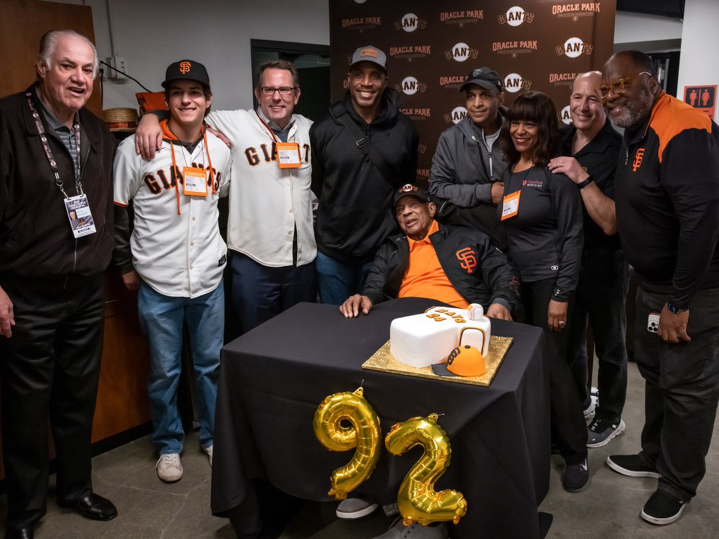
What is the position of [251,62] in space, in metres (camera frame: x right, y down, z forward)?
(-0.93, -1.78, 5.09)

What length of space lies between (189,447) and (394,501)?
1.40 m

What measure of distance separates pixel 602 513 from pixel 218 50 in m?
4.30

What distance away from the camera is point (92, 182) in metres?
2.07

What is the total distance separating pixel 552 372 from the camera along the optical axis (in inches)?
89.4

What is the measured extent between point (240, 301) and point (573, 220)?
4.75 feet

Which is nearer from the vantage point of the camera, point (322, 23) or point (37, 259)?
point (37, 259)

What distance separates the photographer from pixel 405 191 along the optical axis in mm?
2497

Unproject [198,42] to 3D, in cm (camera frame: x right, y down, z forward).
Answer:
(-128, -181, 470)

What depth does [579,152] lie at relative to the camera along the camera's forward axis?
7.98 ft

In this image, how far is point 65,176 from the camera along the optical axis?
1975 millimetres

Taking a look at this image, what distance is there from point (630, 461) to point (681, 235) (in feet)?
3.68

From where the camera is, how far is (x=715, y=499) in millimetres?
2309

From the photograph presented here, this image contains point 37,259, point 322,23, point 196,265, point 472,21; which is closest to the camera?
point 37,259

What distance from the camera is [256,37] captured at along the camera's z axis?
16.7 feet

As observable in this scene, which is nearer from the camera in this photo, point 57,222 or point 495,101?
point 57,222

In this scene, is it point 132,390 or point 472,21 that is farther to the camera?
point 472,21

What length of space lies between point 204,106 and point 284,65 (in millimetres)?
412

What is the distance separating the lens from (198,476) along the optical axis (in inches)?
99.6

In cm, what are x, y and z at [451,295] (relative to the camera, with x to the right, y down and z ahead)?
(38, 11, 243)

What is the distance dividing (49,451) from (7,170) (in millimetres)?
1218

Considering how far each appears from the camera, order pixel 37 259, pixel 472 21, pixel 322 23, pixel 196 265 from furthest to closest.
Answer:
pixel 322 23
pixel 472 21
pixel 196 265
pixel 37 259

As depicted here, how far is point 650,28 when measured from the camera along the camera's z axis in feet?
21.6
